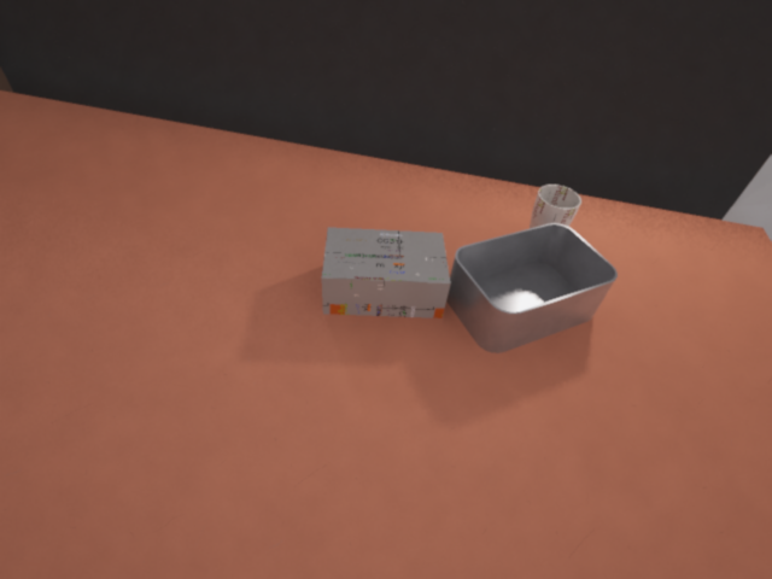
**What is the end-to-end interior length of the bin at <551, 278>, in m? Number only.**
0.199

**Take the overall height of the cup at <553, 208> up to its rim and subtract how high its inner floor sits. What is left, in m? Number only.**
0.087

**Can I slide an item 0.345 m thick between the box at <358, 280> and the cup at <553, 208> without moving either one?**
no

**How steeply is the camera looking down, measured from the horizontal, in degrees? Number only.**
46

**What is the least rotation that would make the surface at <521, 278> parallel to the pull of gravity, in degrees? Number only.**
90

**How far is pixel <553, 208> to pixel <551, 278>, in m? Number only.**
0.110

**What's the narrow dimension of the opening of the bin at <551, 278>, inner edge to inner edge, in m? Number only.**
0.128

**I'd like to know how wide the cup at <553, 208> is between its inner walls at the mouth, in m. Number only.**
0.063

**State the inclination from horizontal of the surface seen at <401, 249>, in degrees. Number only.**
0

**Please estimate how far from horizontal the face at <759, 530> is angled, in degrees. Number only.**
0

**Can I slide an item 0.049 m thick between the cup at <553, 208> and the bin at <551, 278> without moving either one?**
no

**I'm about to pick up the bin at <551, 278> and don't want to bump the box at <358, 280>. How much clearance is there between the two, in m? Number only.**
0.009

